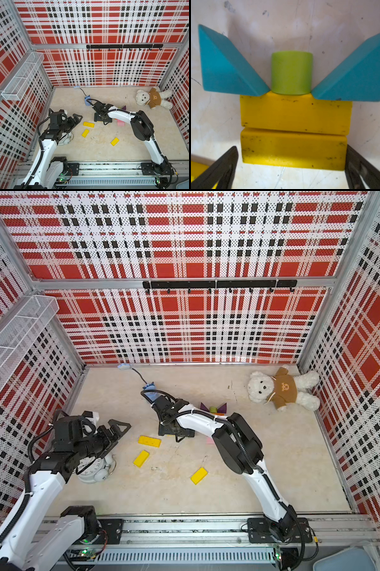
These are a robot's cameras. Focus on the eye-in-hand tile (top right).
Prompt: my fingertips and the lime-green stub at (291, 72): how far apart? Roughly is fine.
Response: 7 cm

